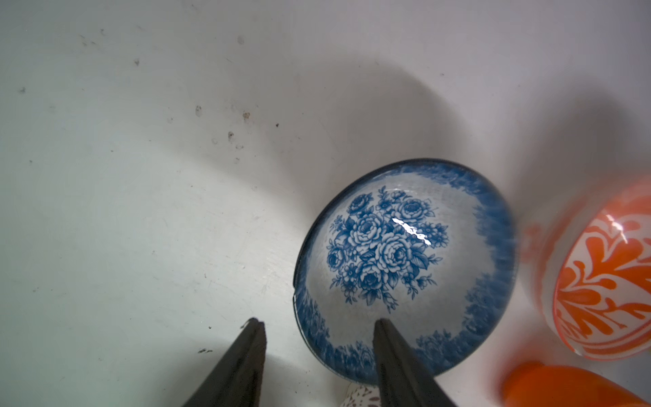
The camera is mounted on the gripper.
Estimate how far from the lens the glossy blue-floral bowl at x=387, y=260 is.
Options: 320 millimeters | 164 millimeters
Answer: 164 millimeters
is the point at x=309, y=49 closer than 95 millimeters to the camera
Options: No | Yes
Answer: No
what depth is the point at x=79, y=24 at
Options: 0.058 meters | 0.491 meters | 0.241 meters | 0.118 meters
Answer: 0.118 meters
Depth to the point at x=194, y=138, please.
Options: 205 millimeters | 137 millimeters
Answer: 137 millimeters
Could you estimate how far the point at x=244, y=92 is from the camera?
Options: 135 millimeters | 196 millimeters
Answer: 135 millimeters
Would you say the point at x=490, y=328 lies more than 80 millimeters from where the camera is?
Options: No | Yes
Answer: Yes
